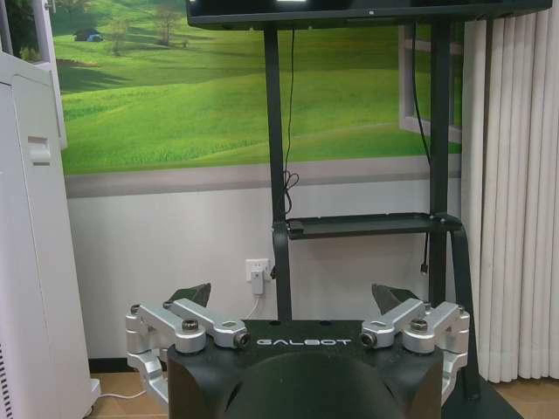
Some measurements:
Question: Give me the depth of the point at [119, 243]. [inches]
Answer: 49.8

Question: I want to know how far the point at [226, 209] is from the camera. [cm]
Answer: 123.7

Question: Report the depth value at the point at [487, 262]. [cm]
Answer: 109.6

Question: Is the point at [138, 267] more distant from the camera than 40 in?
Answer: Yes

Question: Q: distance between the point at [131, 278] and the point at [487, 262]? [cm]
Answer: 124.6

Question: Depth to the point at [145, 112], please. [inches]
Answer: 46.9

